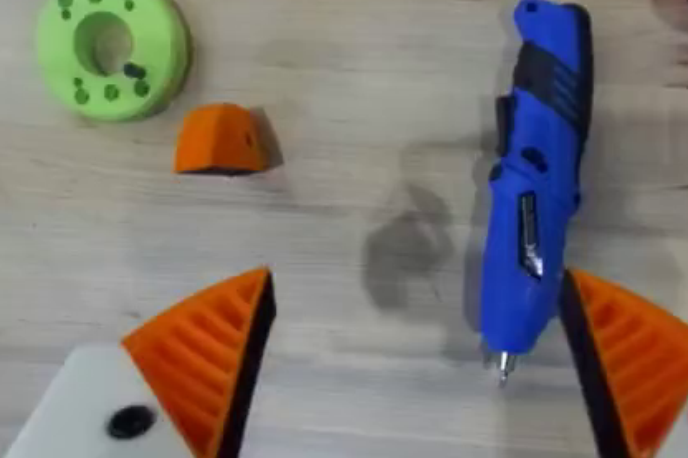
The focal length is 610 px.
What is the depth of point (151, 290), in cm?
40.2
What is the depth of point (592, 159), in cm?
37.5
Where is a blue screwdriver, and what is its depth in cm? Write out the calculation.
Position in the image: (546, 106)
Edges: (521, 353), (553, 3)
Apparent size = sqrt((553 - 521)^2 + (353 - 3)^2) = 351 px
True size ≈ 19.7 cm
Depth = focal length * true size / apparent size = 610 * 19.7 / 351 = 34.2 cm
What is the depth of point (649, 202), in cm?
37.6
